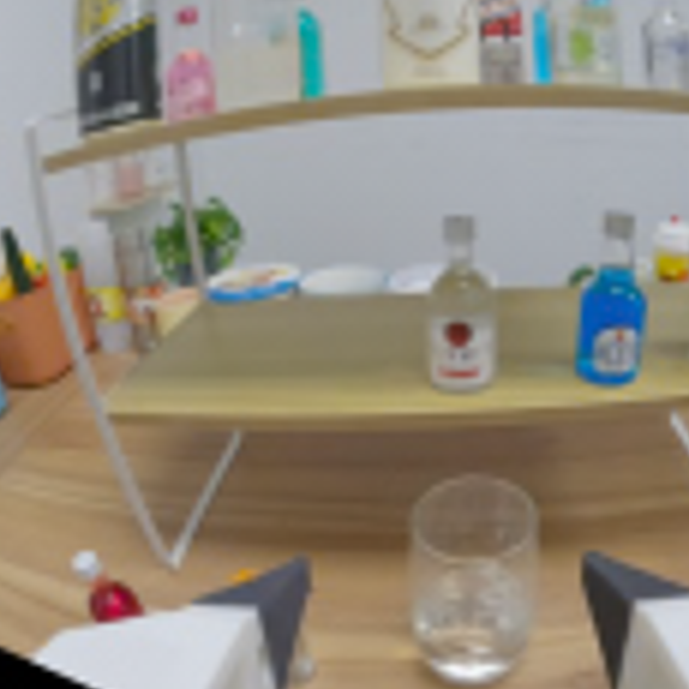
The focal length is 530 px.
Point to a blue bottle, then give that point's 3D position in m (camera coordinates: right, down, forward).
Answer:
(614,314), at (0.147, -0.015, 0.261)

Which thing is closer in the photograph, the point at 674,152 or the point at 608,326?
the point at 608,326

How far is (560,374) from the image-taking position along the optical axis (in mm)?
301

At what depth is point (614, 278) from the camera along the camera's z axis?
0.261 metres

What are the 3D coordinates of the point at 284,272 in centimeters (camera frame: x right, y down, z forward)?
(-8.8, -10.1, 74.4)

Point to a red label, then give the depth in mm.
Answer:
[458, 314], 277 mm

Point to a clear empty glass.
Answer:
[476,578]

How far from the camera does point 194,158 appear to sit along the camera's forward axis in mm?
2099

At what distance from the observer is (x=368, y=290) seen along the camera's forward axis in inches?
29.10

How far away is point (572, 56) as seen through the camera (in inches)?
8.33

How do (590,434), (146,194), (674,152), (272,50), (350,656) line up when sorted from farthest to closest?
(674,152), (146,194), (590,434), (350,656), (272,50)

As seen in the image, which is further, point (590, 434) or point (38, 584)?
point (590, 434)

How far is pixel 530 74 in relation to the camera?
1.738 m

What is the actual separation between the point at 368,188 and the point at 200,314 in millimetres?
1675

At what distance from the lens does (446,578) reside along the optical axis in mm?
222

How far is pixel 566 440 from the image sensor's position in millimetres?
487

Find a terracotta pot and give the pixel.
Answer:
[26,326]

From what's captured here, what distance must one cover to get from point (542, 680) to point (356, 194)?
196.6cm

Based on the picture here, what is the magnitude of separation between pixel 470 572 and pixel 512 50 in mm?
2003

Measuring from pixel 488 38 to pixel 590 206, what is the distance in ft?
2.606

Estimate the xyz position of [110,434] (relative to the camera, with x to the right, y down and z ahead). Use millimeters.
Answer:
(-165, 63, 338)
